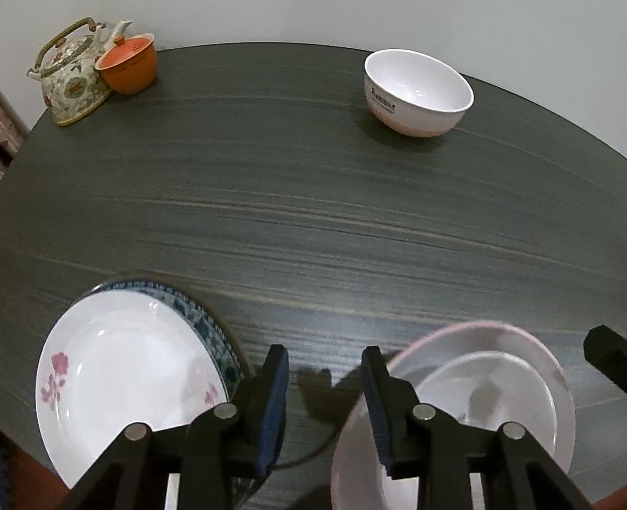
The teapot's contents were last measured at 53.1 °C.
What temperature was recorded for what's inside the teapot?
53.1 °C
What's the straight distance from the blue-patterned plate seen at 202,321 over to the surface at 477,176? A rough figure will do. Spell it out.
Twenty-eight centimetres
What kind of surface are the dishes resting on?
A dark, wood-grained tabletop
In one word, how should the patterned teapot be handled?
Gently
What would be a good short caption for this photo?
Black gripper fingers reach over a table set with stacked dishes, a bowl and a teapot.
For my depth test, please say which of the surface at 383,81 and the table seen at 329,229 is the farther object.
The surface at 383,81
